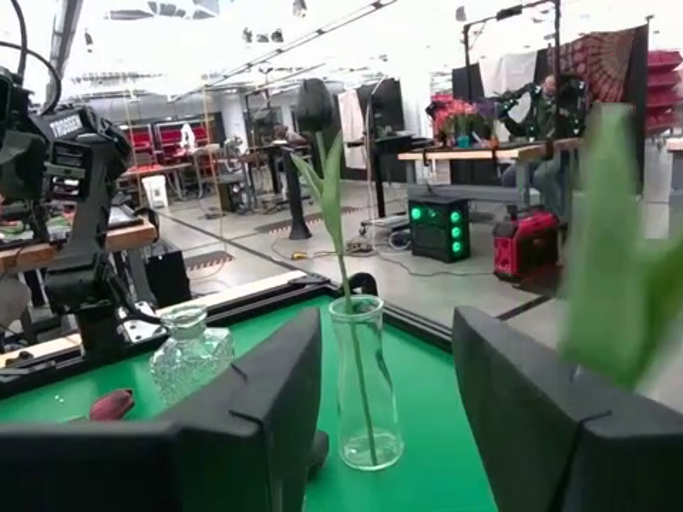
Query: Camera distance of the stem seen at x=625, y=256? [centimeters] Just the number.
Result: 9.3
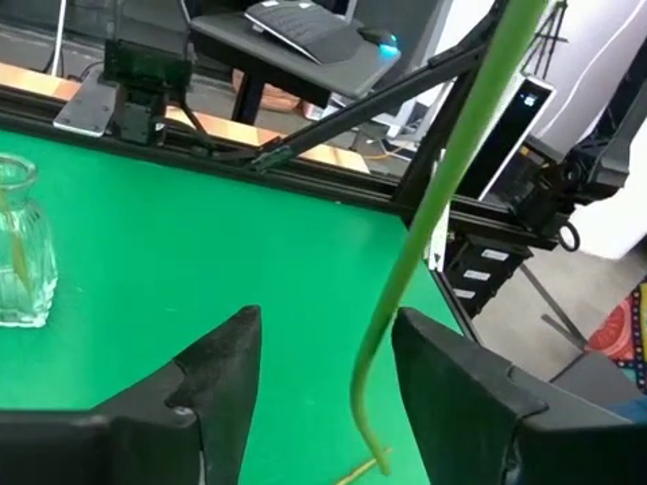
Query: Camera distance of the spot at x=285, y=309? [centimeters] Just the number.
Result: 38.9
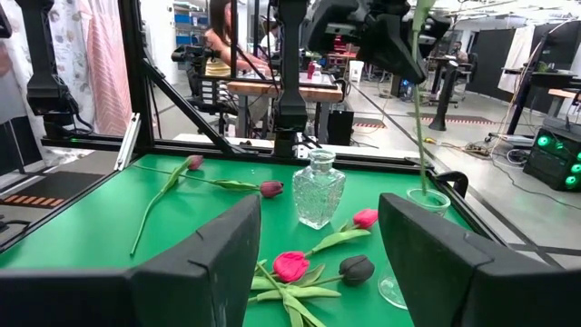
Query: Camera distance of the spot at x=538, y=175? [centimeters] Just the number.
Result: 282.9
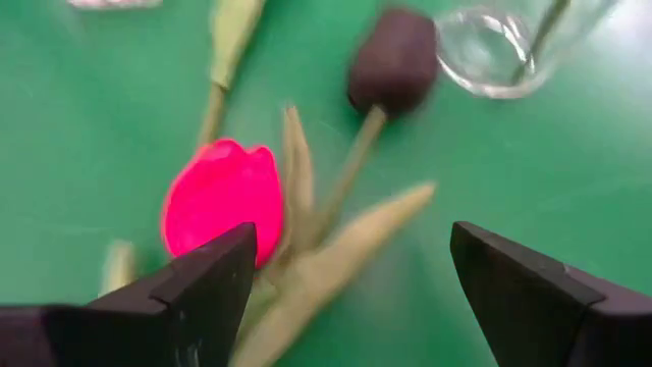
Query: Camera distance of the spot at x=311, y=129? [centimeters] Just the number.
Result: 14.5
